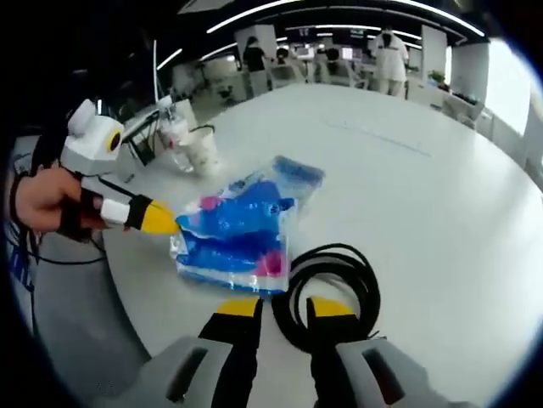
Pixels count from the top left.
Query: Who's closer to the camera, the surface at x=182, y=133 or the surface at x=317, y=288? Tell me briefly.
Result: The surface at x=317, y=288 is nearer the lens.
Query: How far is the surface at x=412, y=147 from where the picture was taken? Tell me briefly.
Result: Estimated at 31.4 cm.
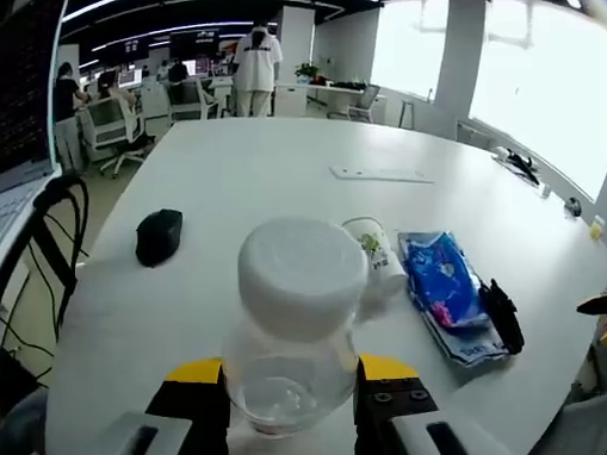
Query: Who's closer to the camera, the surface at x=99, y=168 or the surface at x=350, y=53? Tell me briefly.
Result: The surface at x=99, y=168 is nearer the lens.
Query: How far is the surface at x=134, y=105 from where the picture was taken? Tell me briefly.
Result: Estimated at 202.0 cm.
